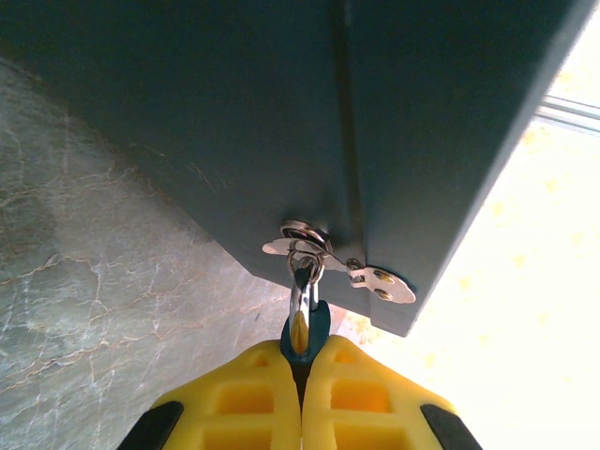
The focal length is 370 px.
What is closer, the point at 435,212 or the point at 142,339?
the point at 435,212

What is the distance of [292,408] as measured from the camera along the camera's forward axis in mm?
63

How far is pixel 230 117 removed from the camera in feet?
0.210

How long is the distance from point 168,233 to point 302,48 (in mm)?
106

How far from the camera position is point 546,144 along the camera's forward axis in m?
0.642

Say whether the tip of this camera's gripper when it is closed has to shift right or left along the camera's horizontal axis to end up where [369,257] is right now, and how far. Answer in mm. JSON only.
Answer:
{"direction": "right", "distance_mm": 17}

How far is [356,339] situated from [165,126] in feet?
2.055

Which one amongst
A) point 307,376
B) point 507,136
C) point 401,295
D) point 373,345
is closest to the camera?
point 507,136

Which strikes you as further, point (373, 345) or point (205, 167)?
point (373, 345)

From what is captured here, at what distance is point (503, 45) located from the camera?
1.40 inches

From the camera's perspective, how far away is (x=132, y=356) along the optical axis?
14.8 cm

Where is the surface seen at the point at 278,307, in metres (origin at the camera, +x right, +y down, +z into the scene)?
(-0.012, 0.061, 0.279)

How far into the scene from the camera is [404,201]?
6.5 centimetres

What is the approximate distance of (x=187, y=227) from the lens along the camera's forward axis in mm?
145

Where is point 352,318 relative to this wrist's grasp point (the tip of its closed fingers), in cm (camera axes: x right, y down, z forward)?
(10.1, 13.0, 56.3)

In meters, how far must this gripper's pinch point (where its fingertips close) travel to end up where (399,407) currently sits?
0.036

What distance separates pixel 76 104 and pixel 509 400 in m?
0.678

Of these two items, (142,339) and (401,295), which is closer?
(401,295)

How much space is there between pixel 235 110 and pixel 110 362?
11.9cm

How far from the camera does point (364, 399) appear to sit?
7.2 cm

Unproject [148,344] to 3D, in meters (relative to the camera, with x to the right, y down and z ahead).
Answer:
(-0.062, 0.050, 0.154)

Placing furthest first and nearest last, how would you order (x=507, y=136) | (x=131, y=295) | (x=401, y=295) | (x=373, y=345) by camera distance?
(x=373, y=345)
(x=131, y=295)
(x=401, y=295)
(x=507, y=136)

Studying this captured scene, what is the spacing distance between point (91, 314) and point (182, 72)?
0.095 metres

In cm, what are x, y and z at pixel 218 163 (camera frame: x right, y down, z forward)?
(-1.7, -1.4, 8.1)

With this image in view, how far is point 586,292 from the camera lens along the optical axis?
1.871ft

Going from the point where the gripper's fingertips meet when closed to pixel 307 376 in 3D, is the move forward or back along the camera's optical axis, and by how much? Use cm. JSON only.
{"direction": "back", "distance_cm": 1.8}

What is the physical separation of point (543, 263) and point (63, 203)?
0.687 m
